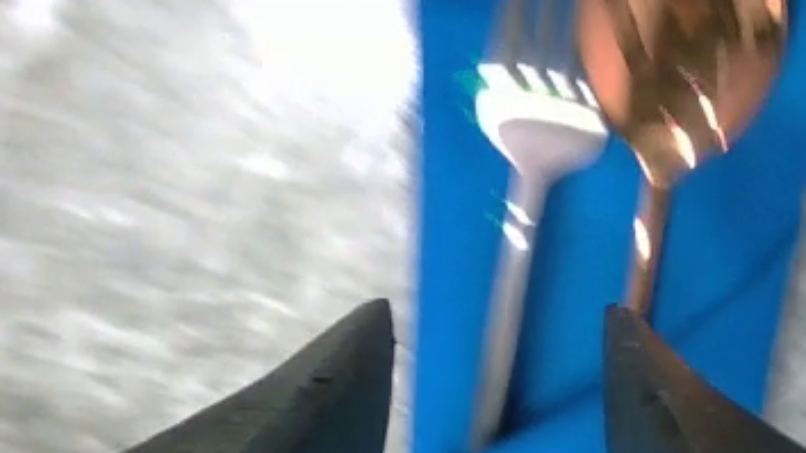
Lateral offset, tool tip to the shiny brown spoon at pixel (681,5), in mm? Right: 33 mm.
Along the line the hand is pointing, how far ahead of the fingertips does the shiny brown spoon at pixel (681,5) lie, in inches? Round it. ~2 in.
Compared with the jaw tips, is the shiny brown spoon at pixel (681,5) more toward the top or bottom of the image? Top.
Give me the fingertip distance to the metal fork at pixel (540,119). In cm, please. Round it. ~6 cm.
